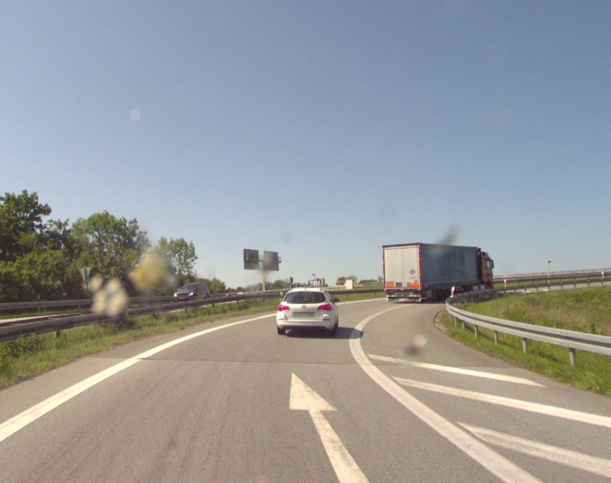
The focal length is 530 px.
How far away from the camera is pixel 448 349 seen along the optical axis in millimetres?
13903

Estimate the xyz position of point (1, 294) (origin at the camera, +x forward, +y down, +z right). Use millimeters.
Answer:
(27106, 2882, -17369)

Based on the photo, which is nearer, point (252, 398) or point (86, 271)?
point (252, 398)

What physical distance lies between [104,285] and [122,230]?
1275 cm

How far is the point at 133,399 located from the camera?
657cm

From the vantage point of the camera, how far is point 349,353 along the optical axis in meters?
12.5

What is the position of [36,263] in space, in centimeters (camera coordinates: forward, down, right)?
(3448, 142, -1919)

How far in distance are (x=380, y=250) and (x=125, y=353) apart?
1104 inches

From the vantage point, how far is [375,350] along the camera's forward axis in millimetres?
13311

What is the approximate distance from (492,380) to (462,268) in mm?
36954

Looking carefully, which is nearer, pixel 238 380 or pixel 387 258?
pixel 238 380

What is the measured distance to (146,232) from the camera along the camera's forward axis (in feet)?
175

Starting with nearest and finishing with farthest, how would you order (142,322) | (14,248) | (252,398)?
(252,398), (142,322), (14,248)

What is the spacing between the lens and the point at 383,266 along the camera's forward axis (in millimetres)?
38460

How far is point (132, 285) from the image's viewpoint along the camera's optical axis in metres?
41.7

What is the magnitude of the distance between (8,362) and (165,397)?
150 inches

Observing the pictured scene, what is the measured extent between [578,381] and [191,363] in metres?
6.40

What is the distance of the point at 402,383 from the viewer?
28.8ft

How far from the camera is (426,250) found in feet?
127

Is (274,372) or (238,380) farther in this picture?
(274,372)

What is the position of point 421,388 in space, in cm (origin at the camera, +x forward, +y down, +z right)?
(850, 221, 165)

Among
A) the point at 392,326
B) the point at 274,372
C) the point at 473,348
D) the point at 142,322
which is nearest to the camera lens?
the point at 274,372

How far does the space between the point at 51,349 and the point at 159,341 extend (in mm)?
3867
